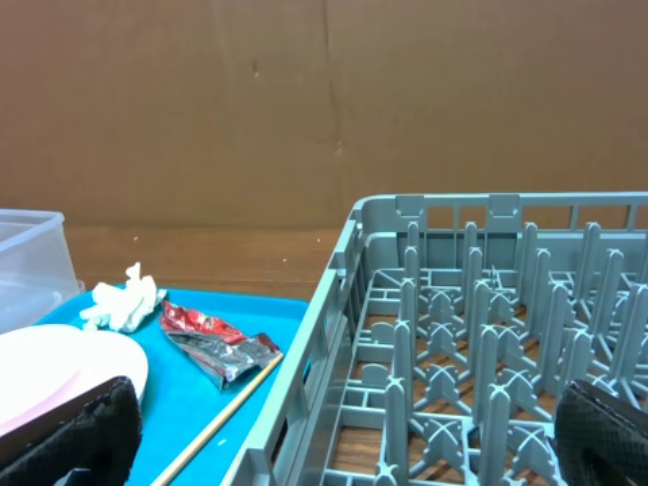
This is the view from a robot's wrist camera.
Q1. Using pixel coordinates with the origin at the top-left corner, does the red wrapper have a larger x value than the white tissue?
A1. yes

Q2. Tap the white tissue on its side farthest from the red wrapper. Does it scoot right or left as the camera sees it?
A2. right

